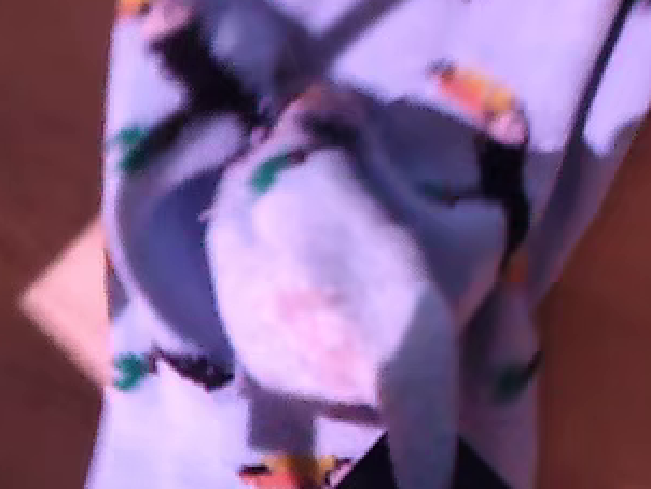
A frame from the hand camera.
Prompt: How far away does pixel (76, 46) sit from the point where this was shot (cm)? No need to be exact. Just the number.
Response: 18

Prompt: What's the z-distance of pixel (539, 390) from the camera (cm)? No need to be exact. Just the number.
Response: 16

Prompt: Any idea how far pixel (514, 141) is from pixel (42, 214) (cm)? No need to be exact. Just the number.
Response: 10

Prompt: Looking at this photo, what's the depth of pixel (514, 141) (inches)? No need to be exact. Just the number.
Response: 5

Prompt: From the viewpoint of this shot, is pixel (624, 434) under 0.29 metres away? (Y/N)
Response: Y

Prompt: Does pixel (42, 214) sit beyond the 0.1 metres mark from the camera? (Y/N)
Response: Y

